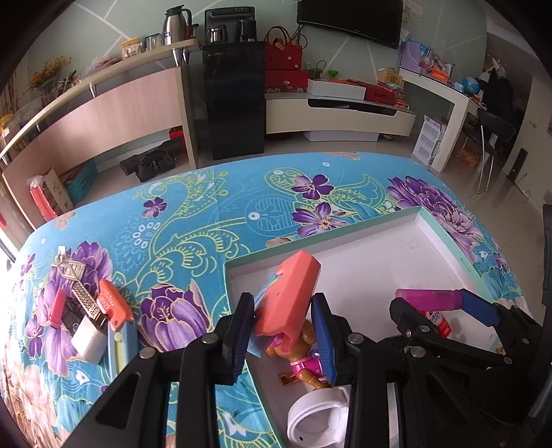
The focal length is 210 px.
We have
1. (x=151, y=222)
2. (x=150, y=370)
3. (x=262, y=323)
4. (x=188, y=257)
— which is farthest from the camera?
(x=151, y=222)

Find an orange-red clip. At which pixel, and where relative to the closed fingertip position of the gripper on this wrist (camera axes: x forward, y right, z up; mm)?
(112,303), offset (41, -183, -32)

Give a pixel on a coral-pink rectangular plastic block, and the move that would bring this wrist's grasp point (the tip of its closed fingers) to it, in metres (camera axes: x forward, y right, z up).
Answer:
[288, 298], offset (-0.021, 0.005, 0.005)

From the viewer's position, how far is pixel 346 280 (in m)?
0.224

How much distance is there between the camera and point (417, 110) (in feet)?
5.030

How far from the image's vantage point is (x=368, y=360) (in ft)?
0.204

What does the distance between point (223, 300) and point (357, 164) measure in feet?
1.114

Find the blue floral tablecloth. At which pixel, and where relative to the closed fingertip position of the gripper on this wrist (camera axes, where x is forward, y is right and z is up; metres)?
(214, 214), offset (0.149, -0.090, 0.074)

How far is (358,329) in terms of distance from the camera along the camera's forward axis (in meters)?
0.188

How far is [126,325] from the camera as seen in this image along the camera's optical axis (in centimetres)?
16.2

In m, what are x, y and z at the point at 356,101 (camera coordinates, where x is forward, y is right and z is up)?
(1.166, 0.529, 0.986)

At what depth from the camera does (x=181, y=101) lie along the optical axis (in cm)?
64.9

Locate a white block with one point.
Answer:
(88, 339)

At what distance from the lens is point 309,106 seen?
3.641 ft

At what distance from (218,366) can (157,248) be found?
0.225 metres

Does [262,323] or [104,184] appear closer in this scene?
[262,323]

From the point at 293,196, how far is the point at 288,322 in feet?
0.777

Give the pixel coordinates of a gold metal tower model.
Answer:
(81, 289)

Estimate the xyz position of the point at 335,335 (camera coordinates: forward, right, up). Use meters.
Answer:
(0.079, 0.023, -0.038)

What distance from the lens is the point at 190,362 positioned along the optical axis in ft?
0.199

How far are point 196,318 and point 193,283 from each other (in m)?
0.042

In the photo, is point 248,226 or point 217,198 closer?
point 248,226
